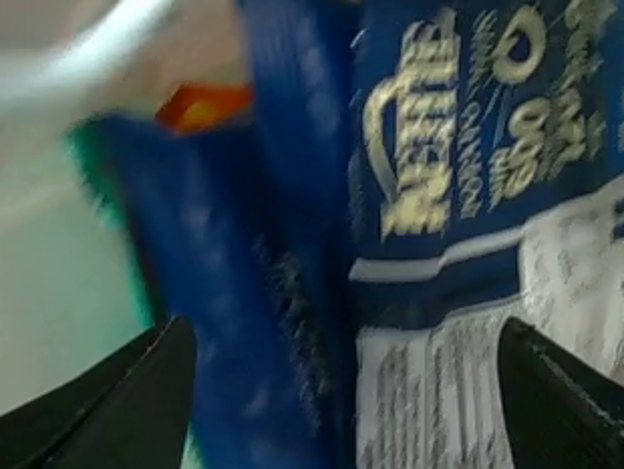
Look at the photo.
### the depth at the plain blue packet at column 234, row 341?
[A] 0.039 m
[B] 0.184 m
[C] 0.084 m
B

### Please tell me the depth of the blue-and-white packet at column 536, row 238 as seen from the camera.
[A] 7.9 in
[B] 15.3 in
A

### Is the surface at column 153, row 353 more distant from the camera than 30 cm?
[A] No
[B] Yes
A

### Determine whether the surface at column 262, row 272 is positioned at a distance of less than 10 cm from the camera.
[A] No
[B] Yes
A

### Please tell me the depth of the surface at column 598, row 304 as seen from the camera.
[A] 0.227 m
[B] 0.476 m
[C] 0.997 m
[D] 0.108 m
A

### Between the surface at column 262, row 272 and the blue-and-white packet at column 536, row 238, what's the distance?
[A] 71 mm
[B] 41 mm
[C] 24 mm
A

